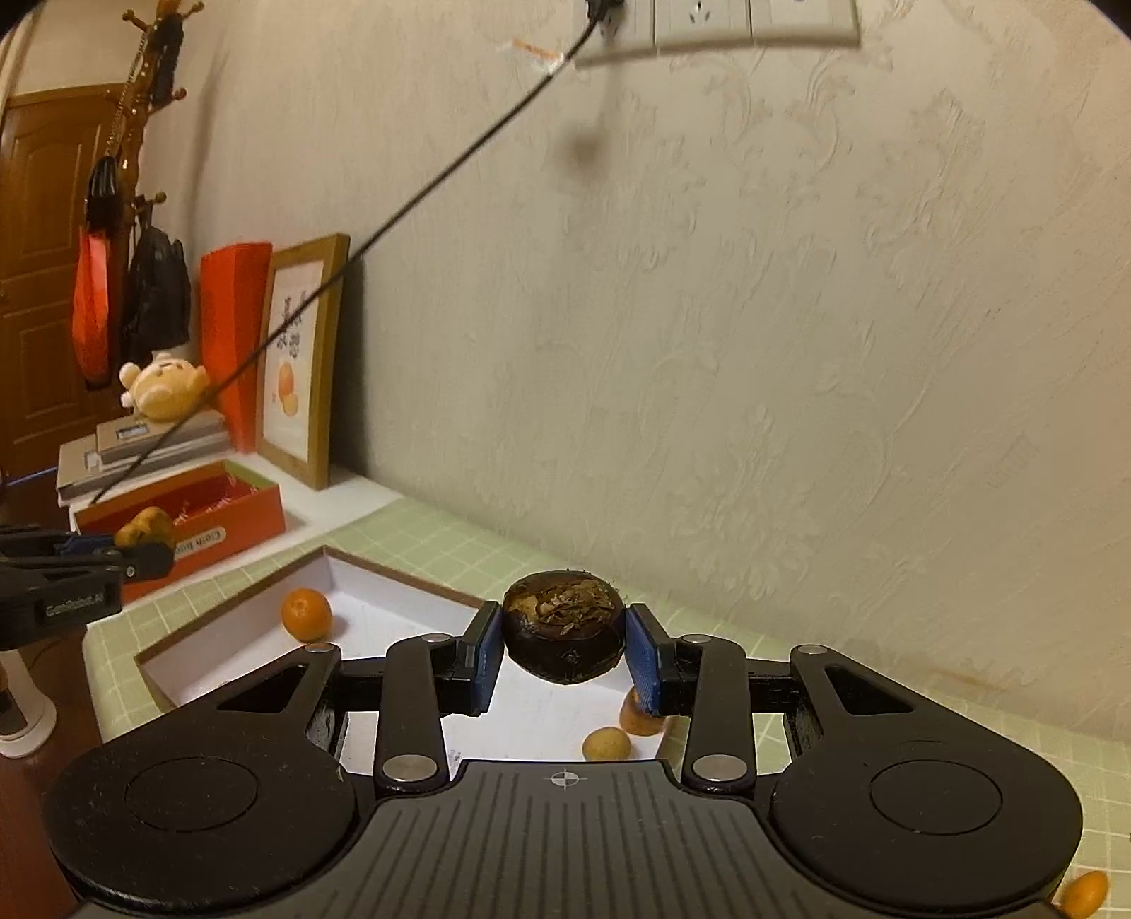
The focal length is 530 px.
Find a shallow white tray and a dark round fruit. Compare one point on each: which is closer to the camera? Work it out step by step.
Shallow white tray: pixel (396, 609), depth ≈ 42.9 cm
Dark round fruit: pixel (564, 635), depth ≈ 13.4 cm
Comparison: 13.4 < 42.9
Answer: dark round fruit
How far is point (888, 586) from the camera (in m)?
0.365
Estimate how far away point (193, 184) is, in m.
1.071
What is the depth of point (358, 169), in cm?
60.7
